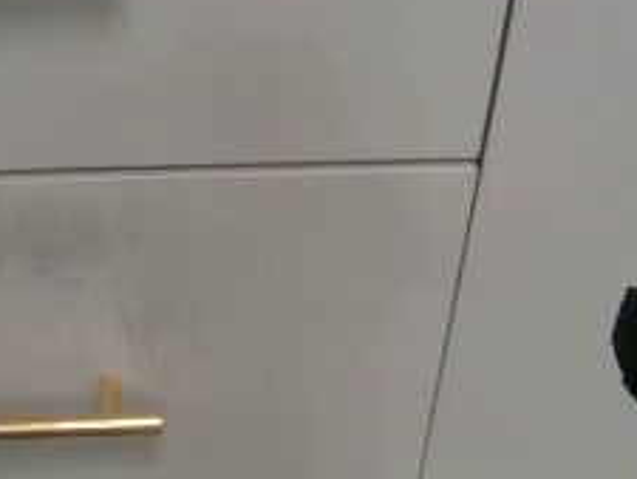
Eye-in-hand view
Operator: Looking at this photo, what's the depth of the spot at (131, 117)? Answer in centimetres. Use a full sentence.
Robot: From the viewpoint of this photo, the spot at (131, 117) is 33.5 cm away.
Operator: What depth does the camera see the spot at (233, 143) at? Answer in centimetres. Use a full sentence.
Robot: The camera sees the spot at (233, 143) at a depth of 34.8 cm.
Operator: What's the range from the camera to the spot at (457, 418)? Answer in centimetres. Use a full sentence.
Robot: From where the picture was taken, the spot at (457, 418) is about 46.6 cm away.
Operator: Which one is more distant from the lens: the spot at (21, 386) or the spot at (151, 52)? Use a full sentence.
Robot: Ranking the spot at (21, 386) and the spot at (151, 52) by depth, the farther comes out as the spot at (21, 386).
Operator: What's the depth to the spot at (225, 179)? Answer in centimetres. Use a full sentence.
Robot: The spot at (225, 179) lies at roughly 35.7 cm from the camera.
Operator: How far off is the spot at (137, 46) from whoever took this picture? Answer in centimetres. Use a full sentence.
Robot: The spot at (137, 46) lies at roughly 31.9 cm from the camera.
Operator: What is the Euclidean distance between the spot at (137, 46) and the spot at (151, 52)? Answer in centimetres. Reply in plain English.
Robot: Straight-line distance, the spot at (137, 46) to the spot at (151, 52): 0.5 cm.
